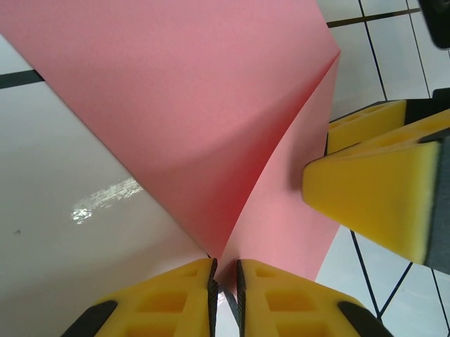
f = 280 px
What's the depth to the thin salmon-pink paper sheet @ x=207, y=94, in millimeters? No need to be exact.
123
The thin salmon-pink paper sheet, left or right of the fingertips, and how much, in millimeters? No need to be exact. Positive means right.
-9
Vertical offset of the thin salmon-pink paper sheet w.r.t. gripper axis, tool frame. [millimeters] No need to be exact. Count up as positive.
48
